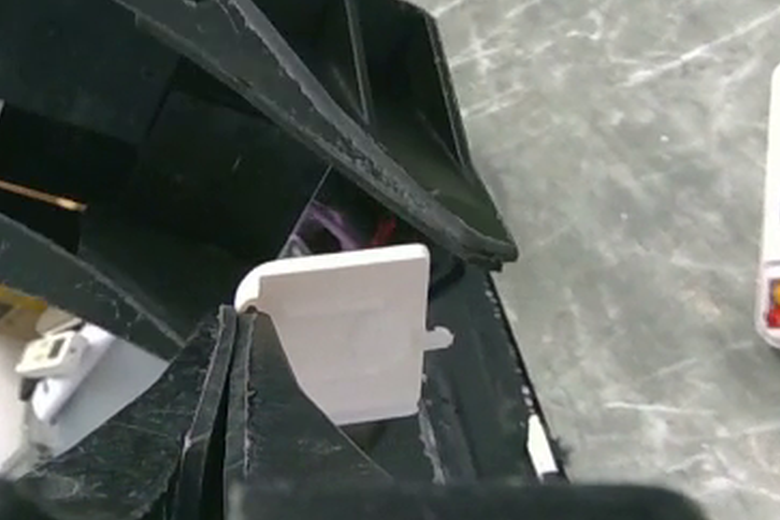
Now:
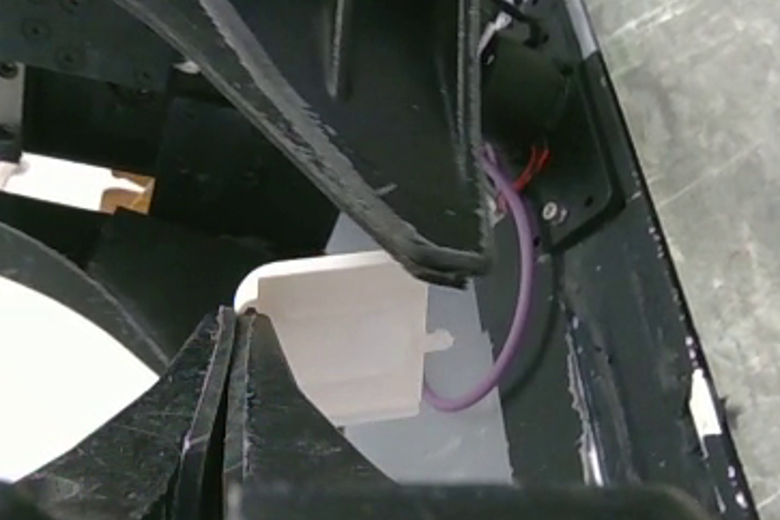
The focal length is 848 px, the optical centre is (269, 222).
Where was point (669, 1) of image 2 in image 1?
[496, 95]
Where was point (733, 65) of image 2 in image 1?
[552, 153]
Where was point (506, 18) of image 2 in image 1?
hidden
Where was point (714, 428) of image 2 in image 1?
[550, 466]
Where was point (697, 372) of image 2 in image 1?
[533, 417]
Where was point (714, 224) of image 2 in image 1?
[542, 288]
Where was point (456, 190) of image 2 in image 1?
moved
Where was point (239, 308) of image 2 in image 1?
moved
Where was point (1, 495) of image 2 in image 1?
on the gripper
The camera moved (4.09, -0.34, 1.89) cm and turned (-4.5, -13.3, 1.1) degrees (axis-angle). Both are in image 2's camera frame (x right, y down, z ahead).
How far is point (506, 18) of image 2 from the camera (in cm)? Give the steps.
Same point in image 1: hidden, so can't triangulate
Depth ≈ 57.1 cm
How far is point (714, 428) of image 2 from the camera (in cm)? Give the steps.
Same point in image 1: (550, 466)
Lens distortion: small
With the camera's turn undone = (550, 466) rotated by (4.5, 13.3, -1.1) degrees = (787, 411)
Parallax in x = 787 - 714 = 73 px
Pixels from centre = 787 - 269 = 518 px
Depth = (focal length · move right - pixels from centre · move ahead) / parallax = (848 · 4.09 - 518 · 1.89) / 73 = (3468.32 - 979.02) / 73 = 2489.3 / 73 = 34.1 cm
